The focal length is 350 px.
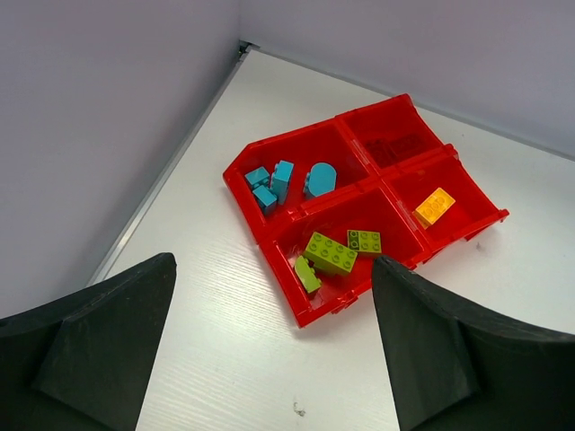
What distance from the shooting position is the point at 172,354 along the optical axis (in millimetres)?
413

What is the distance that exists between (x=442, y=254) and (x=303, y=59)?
0.45 m

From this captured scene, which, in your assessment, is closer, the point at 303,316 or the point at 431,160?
the point at 303,316

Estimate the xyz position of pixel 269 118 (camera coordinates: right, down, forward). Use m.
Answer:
(-0.026, -0.177, 0.604)

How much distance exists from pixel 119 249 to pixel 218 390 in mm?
225

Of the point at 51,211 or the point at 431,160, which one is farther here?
the point at 431,160

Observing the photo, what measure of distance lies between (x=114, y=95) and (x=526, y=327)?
44.5 cm

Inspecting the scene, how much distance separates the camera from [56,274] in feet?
1.34

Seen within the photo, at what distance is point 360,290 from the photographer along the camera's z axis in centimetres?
39.2

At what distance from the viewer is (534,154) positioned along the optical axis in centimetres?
63.3

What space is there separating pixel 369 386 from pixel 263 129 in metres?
0.41

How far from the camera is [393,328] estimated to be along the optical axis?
11.8cm

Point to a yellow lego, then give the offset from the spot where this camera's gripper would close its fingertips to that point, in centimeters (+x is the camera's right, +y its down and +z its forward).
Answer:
[435, 206], offset (22.5, -3.7, 35.9)

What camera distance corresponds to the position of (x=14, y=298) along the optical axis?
36.4cm

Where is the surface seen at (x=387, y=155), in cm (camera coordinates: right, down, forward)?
(16.7, -10.5, 56.6)

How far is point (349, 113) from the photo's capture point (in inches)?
20.42

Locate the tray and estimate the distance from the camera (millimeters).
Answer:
(234, 177), 488 millimeters

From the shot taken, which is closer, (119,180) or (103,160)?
(103,160)

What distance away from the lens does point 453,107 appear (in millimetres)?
671
